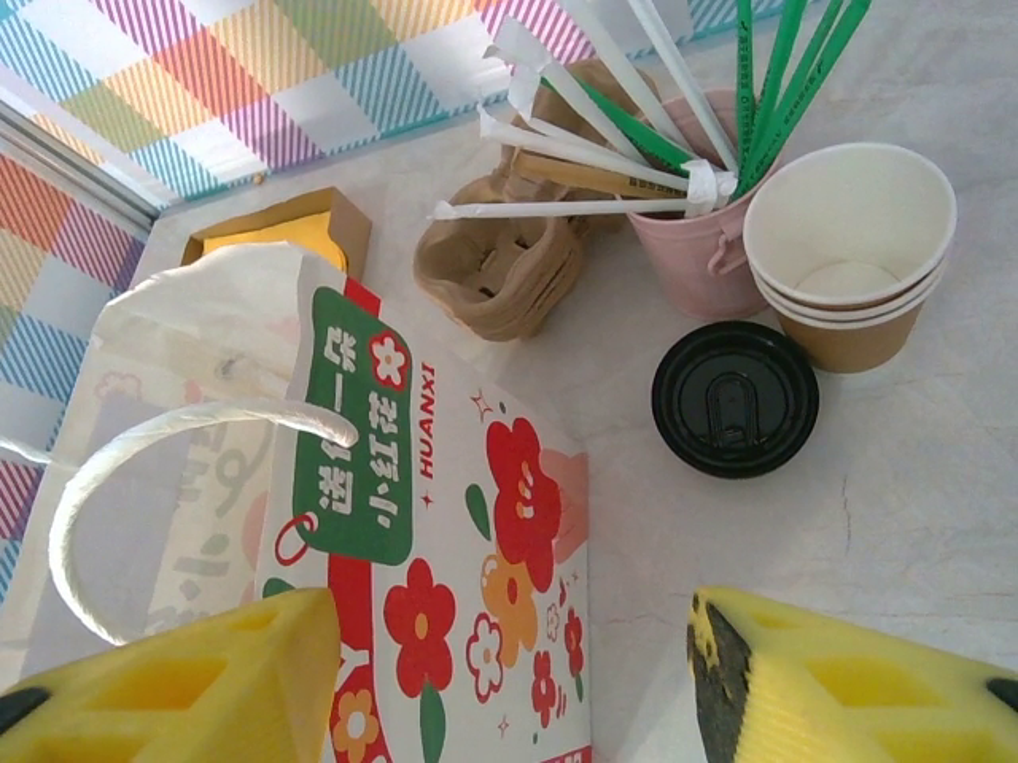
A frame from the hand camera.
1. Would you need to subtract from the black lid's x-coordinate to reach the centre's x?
Yes
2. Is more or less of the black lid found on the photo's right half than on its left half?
More
